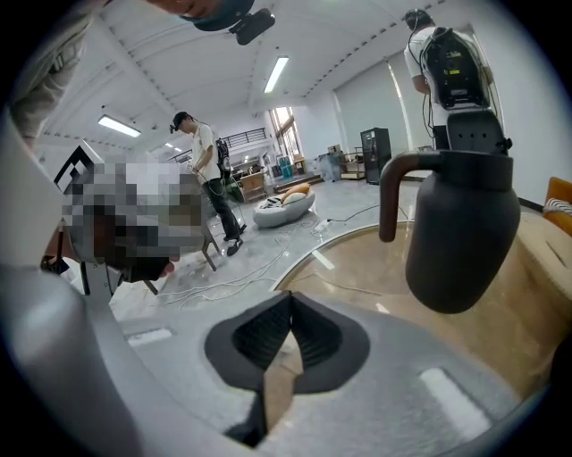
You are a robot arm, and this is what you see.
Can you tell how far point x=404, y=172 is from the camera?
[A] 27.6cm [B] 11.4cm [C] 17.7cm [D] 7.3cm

B

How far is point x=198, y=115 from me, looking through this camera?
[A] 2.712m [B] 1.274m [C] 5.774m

A

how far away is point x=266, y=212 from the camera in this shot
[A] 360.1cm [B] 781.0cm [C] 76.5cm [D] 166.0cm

D

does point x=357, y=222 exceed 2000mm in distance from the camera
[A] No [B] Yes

A

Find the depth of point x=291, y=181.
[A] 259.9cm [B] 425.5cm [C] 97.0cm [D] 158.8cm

B

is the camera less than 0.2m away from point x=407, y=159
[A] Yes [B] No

A

